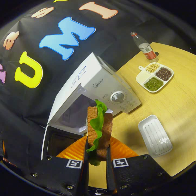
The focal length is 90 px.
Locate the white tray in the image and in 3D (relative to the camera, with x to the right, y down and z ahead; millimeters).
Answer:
[155,135], at (198, 146, 224)

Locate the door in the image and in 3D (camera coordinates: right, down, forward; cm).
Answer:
[57,141], at (-20.4, 25.0, 35.2)

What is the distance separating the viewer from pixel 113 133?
371mm

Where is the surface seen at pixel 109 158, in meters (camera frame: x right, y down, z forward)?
(0.013, 0.072, 0.071)

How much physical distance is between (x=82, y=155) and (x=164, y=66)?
1.553ft

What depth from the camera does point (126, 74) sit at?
517mm

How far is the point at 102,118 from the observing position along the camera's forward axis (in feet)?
0.386

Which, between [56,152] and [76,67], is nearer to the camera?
[56,152]

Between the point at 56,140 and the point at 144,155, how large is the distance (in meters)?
0.426

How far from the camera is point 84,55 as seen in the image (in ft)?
1.724

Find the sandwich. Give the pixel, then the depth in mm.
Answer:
(98, 127), 108 mm

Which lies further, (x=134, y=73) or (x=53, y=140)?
(x=134, y=73)

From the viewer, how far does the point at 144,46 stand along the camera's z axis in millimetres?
300

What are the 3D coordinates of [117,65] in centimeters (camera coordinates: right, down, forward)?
(14.7, -27.1, 59.4)

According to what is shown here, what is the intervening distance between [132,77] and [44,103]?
76.4 centimetres

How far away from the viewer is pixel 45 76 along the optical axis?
1.843 feet

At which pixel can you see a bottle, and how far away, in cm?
(145, 49), 31.2 cm

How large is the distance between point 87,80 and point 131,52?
0.531m

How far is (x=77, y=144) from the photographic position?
0.100 m

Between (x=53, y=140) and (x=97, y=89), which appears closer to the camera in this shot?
(x=97, y=89)

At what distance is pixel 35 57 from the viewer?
445 mm
